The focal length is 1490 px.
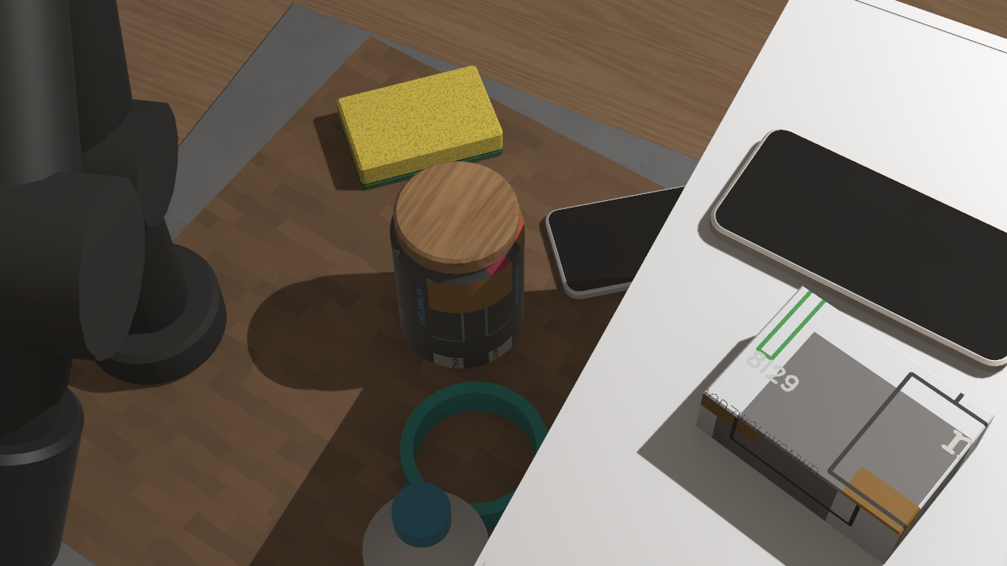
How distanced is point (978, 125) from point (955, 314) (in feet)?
0.38

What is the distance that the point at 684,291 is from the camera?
0.67 m

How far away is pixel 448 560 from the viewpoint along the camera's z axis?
0.76m

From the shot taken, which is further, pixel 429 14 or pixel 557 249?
pixel 429 14

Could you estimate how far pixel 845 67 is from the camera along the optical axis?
73.7cm

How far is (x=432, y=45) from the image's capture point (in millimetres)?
2203

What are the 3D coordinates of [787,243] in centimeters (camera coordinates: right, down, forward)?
(12.7, -1.8, 67.0)

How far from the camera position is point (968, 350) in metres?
0.64

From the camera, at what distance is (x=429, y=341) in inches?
37.36

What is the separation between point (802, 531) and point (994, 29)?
70.38 inches

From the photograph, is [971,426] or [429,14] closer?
[971,426]

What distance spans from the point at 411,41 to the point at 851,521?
5.592 ft

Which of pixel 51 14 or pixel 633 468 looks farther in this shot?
pixel 633 468

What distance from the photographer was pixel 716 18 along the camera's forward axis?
2.23 m

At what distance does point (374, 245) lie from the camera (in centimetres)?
102.8

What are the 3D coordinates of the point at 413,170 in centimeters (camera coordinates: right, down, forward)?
(-6.4, -7.9, 105.2)

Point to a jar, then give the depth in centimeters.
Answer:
[459,263], 87.1 centimeters

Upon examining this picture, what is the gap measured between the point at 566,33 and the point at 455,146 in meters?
1.21

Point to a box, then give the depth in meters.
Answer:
[842, 422], 0.595 meters
